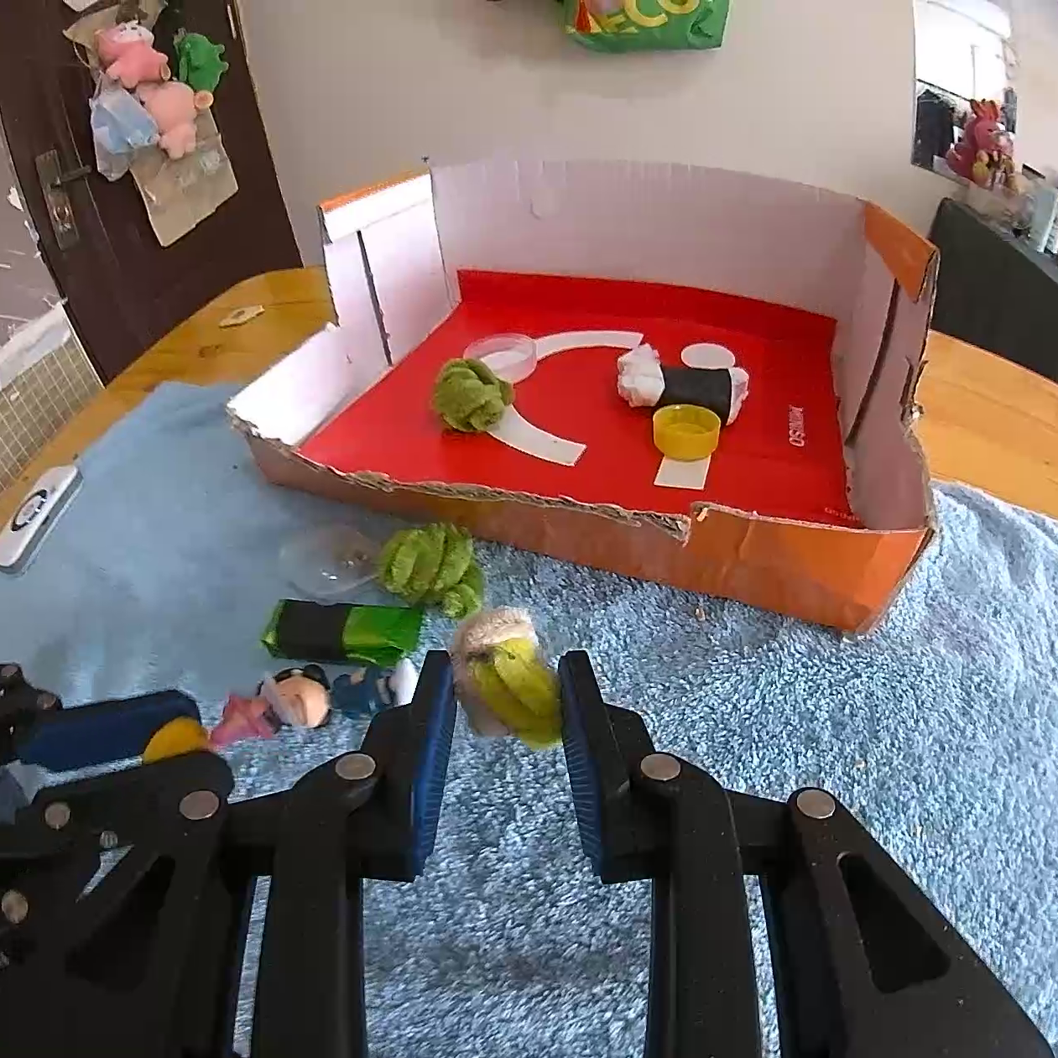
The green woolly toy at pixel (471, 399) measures 3.7 cm across.
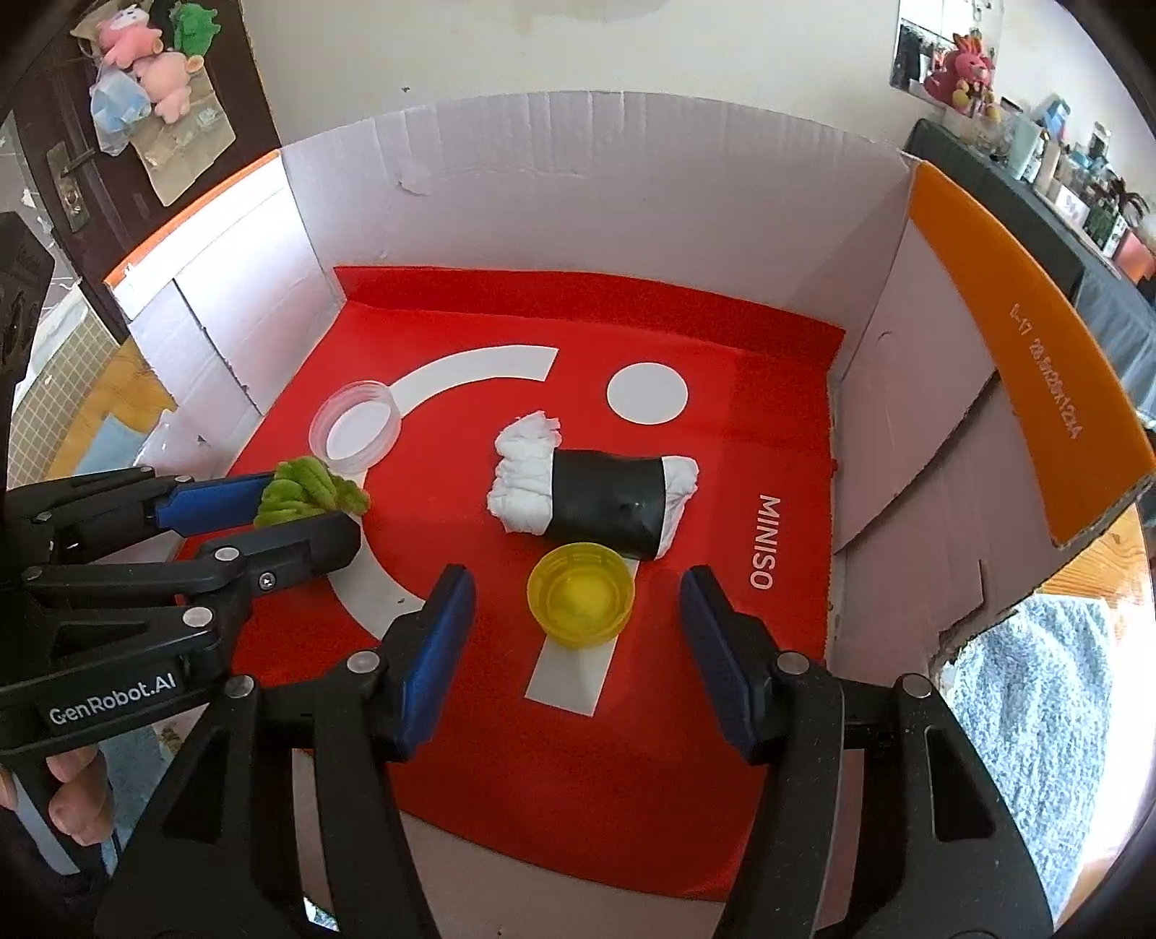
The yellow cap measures 3.0 cm across.
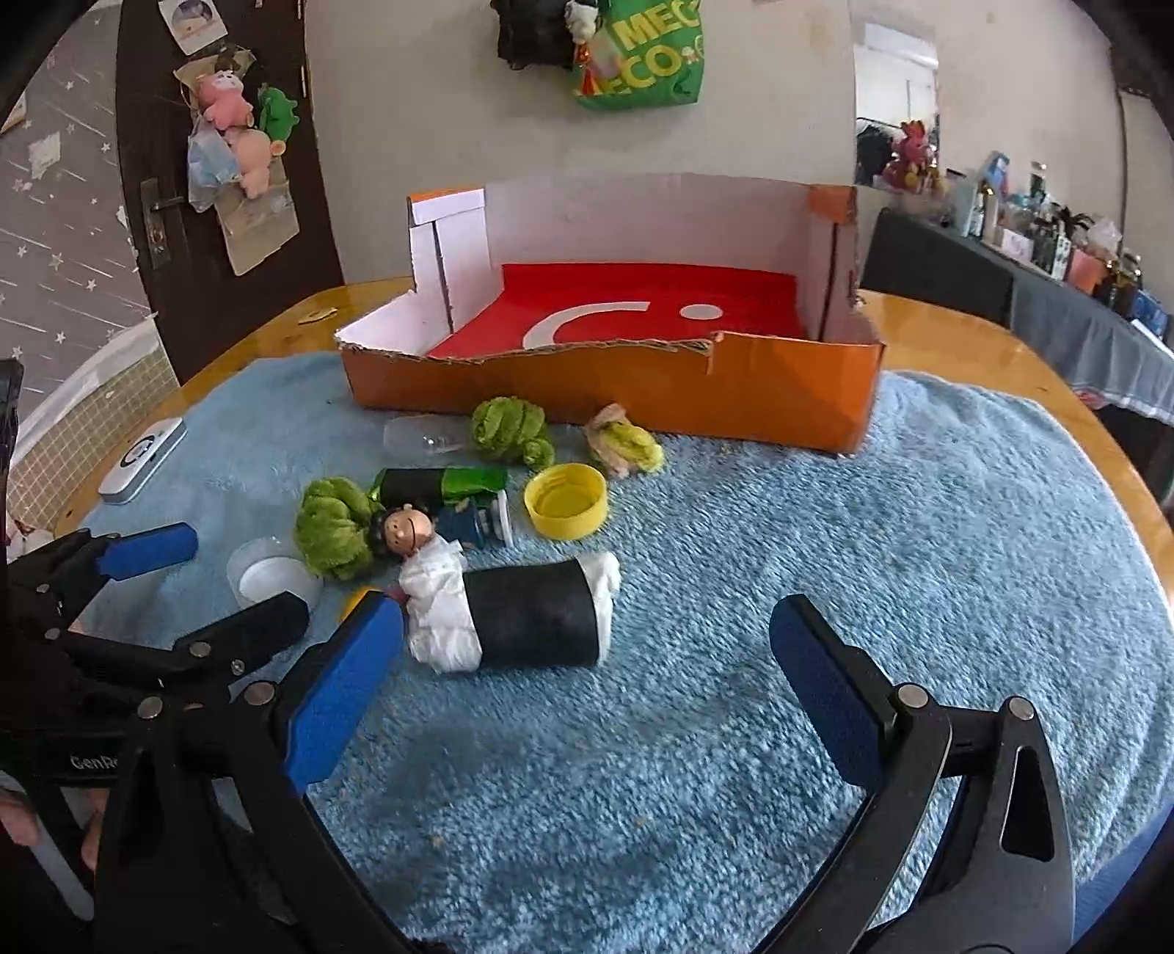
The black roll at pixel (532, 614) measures 3.4 cm across.
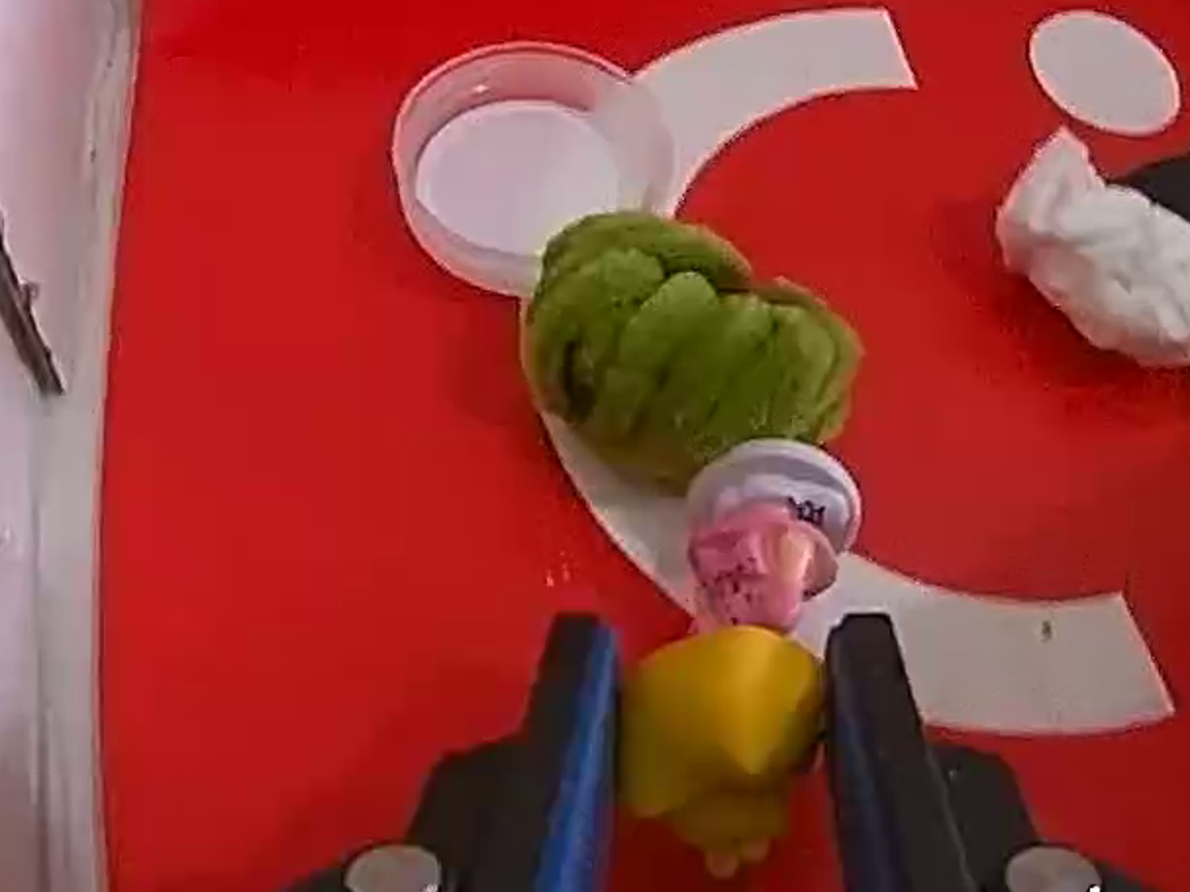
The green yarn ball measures 4.1 cm across.
